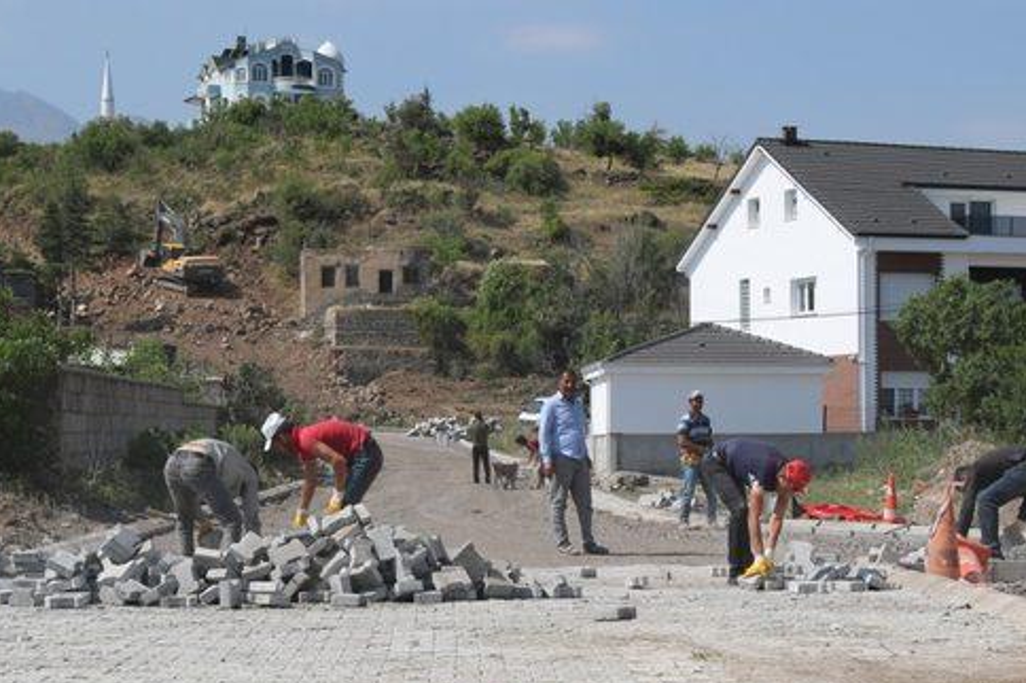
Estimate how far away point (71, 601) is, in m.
13.117
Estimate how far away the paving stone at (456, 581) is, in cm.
1368.8
